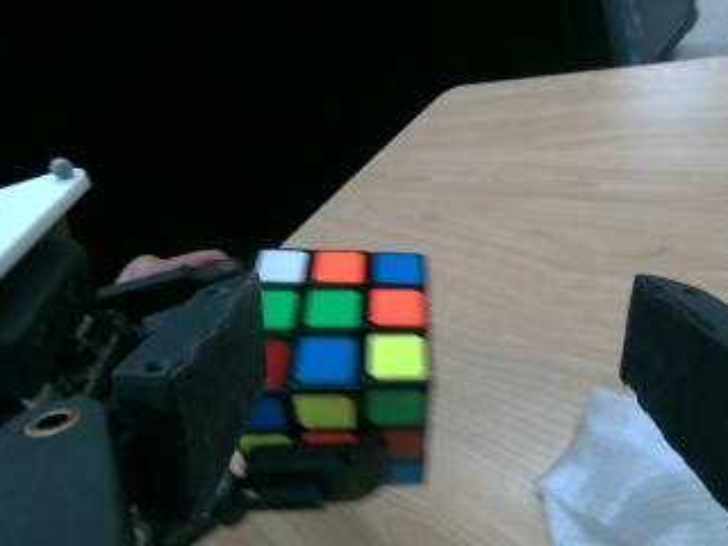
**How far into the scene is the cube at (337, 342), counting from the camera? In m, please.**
The camera is 0.140 metres from the cube at (337, 342).

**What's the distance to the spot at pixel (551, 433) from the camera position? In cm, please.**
Roughly 24.7 centimetres from the viewpoint.

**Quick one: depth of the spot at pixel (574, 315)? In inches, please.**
It's roughly 11.5 inches from the lens.

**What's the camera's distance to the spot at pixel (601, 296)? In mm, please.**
Close to 292 millimetres.

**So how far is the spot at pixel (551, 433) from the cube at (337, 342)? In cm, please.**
It's about 16.2 centimetres.

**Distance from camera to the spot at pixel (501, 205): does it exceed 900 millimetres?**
no

